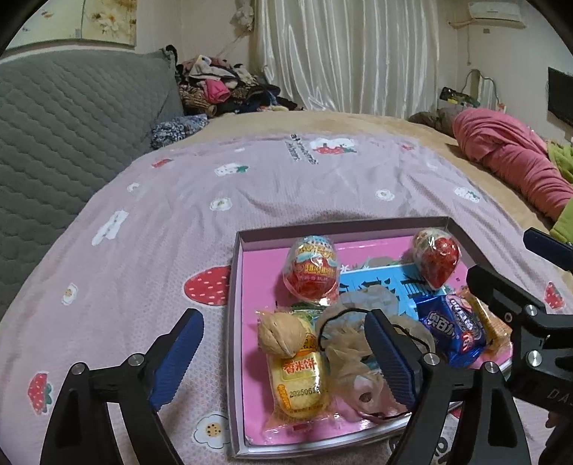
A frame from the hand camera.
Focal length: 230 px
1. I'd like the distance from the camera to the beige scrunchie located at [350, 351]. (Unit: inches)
5.4
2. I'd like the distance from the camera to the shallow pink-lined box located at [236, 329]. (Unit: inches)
7.2
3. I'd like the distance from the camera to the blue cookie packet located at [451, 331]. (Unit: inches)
5.3
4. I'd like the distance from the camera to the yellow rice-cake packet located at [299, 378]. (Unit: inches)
5.4
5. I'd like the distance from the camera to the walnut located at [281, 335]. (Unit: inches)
5.5
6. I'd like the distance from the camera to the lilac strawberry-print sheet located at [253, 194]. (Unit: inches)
14.7
